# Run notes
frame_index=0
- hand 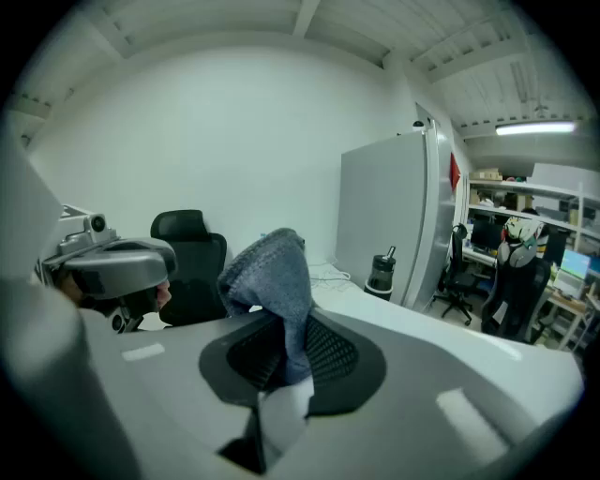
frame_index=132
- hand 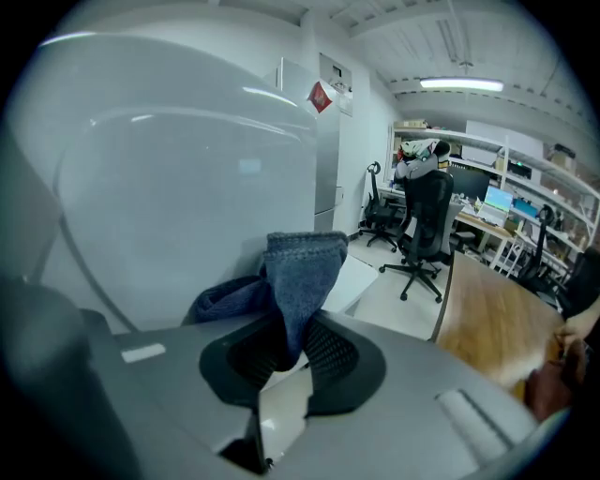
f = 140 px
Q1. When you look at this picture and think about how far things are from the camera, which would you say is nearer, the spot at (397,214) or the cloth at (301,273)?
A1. Between the spot at (397,214) and the cloth at (301,273), the one that comes first in depth is the cloth at (301,273).

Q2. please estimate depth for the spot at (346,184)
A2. Seen from the camera, the spot at (346,184) lies at a depth of 1502 mm.

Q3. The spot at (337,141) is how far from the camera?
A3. Seen from the camera, the spot at (337,141) lies at a depth of 832 mm.

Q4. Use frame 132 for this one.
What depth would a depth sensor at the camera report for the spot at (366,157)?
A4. The range from the camera to the spot at (366,157) is 1588 mm.

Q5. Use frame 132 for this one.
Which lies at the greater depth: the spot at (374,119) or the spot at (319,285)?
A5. When the spot at (374,119) and the spot at (319,285) are compared by camera distance, the farther is the spot at (374,119).

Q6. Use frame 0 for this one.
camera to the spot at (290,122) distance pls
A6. The distance between the lens and the spot at (290,122) is 754 mm.

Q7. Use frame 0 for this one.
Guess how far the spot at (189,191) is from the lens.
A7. The estimated depth of the spot at (189,191) from the camera is 701 mm.

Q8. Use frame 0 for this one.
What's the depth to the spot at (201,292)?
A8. The estimated depth of the spot at (201,292) from the camera is 716 mm.

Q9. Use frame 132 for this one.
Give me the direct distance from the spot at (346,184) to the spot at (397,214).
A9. The spot at (397,214) lies at a distance from the spot at (346,184) of about 764 mm.

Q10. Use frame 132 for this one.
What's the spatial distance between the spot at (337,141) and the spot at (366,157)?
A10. The 3D distance between the spot at (337,141) and the spot at (366,157) comes to 1042 mm.

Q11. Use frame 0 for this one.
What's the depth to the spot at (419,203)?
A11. Measured from the camera, the spot at (419,203) is 433 mm away.

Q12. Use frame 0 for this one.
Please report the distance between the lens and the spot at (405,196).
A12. From the lens, the spot at (405,196) is about 482 mm away.

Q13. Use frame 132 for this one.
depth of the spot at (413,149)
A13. In camera coordinates, the spot at (413,149) has a depth of 683 mm.

